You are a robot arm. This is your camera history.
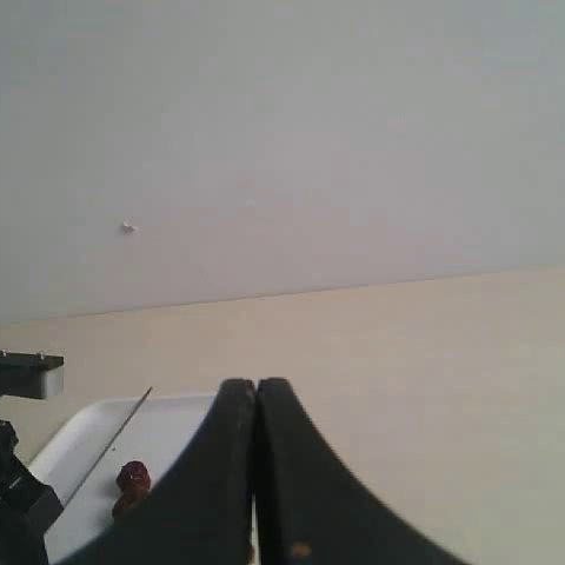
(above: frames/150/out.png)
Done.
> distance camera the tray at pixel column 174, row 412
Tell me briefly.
Approximately 53.4 cm.
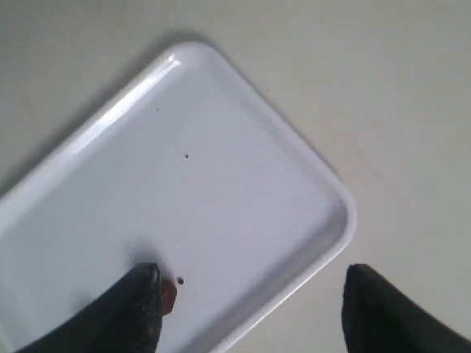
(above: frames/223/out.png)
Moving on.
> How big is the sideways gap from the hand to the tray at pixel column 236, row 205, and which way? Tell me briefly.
0.9 cm to the left, approximately.
